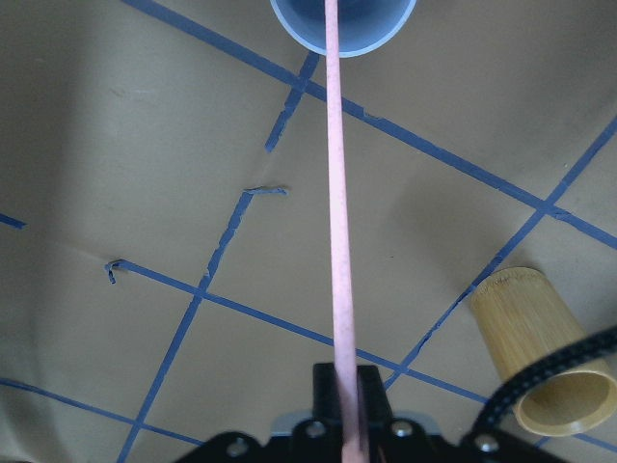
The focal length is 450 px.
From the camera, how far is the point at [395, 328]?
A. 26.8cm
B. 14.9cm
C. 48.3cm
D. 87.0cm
C
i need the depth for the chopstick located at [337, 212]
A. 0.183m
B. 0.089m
A
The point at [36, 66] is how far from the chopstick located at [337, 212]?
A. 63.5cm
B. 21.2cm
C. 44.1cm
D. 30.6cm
D
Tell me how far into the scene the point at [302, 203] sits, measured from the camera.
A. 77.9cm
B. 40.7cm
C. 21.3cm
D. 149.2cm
B
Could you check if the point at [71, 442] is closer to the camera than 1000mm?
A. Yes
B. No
A
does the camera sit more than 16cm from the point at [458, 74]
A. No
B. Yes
B
